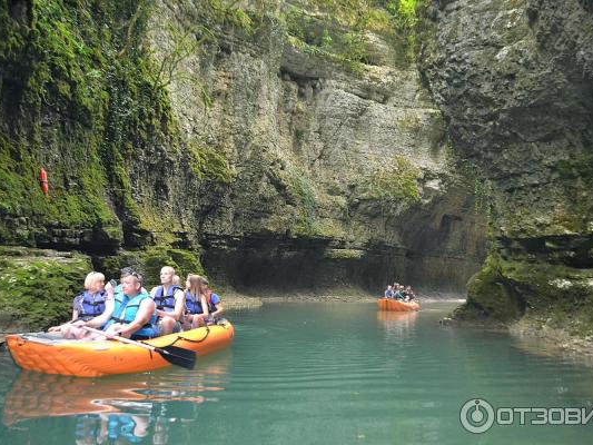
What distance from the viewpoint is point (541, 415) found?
5.21m

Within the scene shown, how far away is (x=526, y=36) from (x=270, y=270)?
1825cm

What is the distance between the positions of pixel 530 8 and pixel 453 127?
3678 mm

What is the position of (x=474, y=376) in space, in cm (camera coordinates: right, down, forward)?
(237, 205, 722)

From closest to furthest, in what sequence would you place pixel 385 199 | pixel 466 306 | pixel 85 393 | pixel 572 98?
1. pixel 85 393
2. pixel 572 98
3. pixel 466 306
4. pixel 385 199

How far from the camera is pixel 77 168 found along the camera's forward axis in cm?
1296

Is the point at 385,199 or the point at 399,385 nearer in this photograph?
the point at 399,385

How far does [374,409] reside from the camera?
17.6 ft

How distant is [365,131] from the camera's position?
30.3m

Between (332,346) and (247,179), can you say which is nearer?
(332,346)

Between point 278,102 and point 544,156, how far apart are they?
18.6 metres

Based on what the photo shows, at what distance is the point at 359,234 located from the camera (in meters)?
29.3

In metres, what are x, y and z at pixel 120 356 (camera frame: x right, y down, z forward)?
(-2.18, 1.67, 6.71)

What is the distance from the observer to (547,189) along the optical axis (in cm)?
1169

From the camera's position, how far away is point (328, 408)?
5.36 m

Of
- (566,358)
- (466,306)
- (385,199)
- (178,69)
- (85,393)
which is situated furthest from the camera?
(385,199)

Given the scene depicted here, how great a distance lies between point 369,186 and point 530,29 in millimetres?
18263

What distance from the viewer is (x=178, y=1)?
2225 centimetres

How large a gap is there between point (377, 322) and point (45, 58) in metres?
10.8

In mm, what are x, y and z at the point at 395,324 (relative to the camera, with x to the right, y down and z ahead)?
(2702, 2778, 14786)

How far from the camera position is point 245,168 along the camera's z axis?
24.6 meters

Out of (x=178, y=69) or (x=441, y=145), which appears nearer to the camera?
(x=178, y=69)

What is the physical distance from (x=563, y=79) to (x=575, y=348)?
5076 mm
